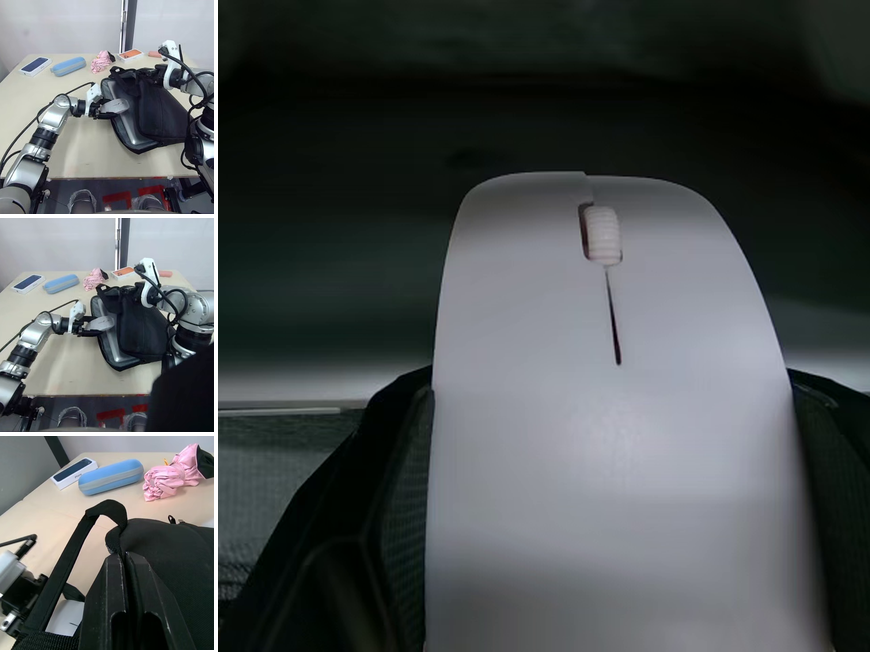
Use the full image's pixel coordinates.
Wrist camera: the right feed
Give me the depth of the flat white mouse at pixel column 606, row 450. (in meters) Approximately 0.078 m.
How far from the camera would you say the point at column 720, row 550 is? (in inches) Close to 2.9 in.
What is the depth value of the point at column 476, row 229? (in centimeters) About 10.3 cm.
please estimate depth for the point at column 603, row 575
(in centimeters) Depth: 7.1 cm.
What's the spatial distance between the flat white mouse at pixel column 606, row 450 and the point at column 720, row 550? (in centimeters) It's about 2.1 cm.
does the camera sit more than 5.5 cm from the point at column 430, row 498 yes
